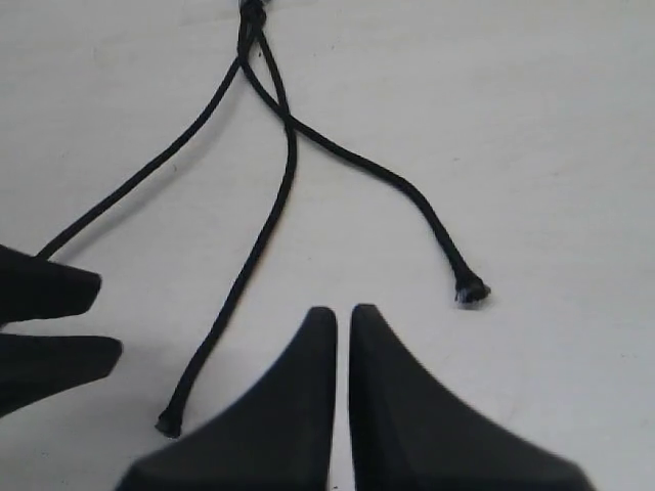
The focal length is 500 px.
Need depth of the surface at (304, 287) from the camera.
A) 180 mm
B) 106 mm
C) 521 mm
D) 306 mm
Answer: D
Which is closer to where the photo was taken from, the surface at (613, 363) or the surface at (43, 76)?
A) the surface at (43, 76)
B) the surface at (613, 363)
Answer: B
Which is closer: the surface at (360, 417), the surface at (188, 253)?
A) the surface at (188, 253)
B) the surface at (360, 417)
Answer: B
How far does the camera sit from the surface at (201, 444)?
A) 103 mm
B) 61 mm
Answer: B
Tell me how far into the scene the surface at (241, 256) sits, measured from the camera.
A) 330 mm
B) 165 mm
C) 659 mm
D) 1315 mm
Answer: A
